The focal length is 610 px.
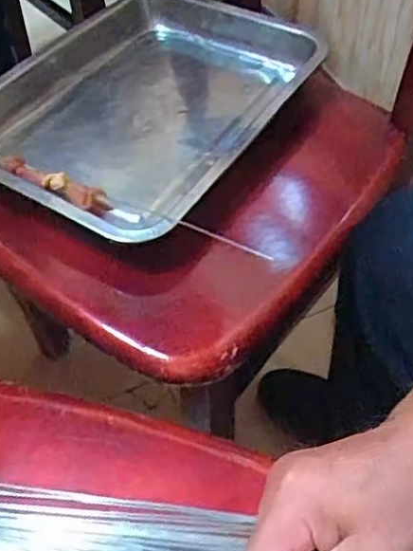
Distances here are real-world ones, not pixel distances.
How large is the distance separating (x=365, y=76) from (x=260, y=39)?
51.3 cm

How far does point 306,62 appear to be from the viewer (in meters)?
0.646

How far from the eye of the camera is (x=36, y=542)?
38.0cm

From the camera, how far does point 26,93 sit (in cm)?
65.0

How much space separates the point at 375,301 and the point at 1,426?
0.309 metres

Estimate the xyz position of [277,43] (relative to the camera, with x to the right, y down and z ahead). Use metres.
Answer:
(0.081, -0.261, 0.688)

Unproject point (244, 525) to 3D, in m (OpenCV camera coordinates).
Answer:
(0.024, 0.156, 0.378)

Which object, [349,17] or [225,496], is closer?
[225,496]

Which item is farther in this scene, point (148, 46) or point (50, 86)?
point (148, 46)

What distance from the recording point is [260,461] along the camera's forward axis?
0.409 metres

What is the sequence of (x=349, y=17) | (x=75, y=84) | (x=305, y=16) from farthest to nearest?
(x=305, y=16) > (x=349, y=17) > (x=75, y=84)

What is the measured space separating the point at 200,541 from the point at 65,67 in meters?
0.523

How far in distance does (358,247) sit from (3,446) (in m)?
0.311

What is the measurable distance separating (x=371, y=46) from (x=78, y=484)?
99.2 cm

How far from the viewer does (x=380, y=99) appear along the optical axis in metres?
1.113

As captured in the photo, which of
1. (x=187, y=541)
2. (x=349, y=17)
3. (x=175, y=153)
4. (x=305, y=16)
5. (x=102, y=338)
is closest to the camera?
(x=187, y=541)

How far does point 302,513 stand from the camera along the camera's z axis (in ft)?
0.895

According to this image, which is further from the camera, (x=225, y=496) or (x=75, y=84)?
(x=75, y=84)

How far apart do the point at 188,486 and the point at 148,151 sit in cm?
34.2

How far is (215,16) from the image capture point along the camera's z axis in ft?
2.379

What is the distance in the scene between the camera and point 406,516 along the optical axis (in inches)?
10.53

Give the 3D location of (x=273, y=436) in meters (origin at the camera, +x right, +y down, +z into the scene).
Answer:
(0.093, 0.221, 0.831)

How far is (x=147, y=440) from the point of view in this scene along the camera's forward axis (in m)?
0.422
